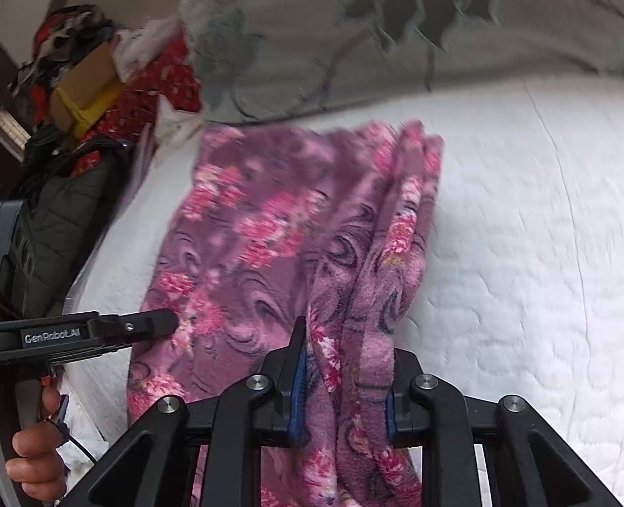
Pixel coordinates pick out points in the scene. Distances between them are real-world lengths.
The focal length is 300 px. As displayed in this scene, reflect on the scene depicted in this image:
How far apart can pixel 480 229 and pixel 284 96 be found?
0.255 metres

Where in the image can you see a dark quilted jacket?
[67, 218]

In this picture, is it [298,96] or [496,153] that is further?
[298,96]

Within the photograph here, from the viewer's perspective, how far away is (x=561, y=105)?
161mm

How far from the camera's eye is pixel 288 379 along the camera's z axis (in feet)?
0.268

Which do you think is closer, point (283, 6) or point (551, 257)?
point (551, 257)

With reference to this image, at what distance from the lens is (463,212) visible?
16.7 cm

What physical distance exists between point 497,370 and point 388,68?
270 millimetres

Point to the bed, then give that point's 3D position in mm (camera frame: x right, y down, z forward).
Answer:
(573, 256), at (145, 3, 118)

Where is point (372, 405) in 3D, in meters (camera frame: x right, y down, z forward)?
(0.017, 0.045, 0.079)

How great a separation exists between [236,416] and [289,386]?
19mm

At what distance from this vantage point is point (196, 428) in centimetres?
6.4

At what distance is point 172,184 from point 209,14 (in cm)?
28.3

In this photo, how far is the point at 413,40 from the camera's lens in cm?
21.2

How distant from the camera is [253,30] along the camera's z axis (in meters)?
0.271

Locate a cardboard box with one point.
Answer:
[86, 78]

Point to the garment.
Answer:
(260, 232)

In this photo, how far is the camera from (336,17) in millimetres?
227

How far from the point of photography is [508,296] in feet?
0.428

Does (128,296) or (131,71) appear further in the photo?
(131,71)

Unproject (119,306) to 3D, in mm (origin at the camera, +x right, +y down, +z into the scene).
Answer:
(-282, 77, 364)
